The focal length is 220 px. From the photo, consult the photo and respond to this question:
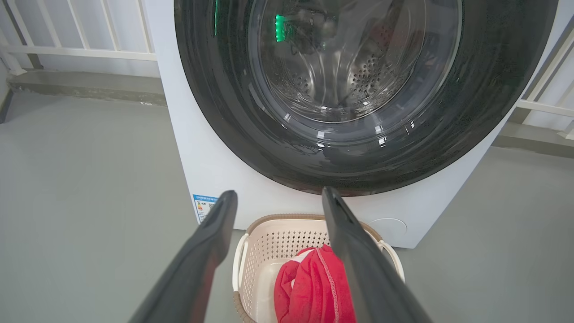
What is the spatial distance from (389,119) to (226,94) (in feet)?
0.894

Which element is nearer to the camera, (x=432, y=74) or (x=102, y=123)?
(x=432, y=74)

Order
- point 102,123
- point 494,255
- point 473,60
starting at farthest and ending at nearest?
point 102,123, point 494,255, point 473,60

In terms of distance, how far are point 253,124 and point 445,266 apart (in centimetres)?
58.2

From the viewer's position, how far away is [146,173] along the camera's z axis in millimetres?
733

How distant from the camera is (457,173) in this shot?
40.8cm

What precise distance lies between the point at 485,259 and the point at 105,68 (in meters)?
1.799

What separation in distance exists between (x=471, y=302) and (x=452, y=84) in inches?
19.25

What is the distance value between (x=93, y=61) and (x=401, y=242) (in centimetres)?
163.9

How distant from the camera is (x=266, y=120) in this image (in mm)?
369

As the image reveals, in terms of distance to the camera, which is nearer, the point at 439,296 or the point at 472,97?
the point at 472,97

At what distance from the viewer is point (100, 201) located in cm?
61.9

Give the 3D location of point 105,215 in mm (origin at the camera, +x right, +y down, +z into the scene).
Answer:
(-494, 157, 586)

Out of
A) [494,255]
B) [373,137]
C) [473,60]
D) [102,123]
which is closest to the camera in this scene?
[473,60]

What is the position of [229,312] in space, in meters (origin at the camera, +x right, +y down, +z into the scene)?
(-0.112, 0.309, 0.431)

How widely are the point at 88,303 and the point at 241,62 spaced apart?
55.3 centimetres

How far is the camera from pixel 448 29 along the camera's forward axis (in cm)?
27.2

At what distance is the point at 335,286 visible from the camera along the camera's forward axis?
355mm

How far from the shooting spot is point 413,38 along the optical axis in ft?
0.972

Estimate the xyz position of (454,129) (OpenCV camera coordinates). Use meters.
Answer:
(0.248, -0.041, 0.318)

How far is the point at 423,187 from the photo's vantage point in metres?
0.435

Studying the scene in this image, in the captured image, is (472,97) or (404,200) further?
(404,200)

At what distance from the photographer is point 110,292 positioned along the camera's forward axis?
43.8 cm
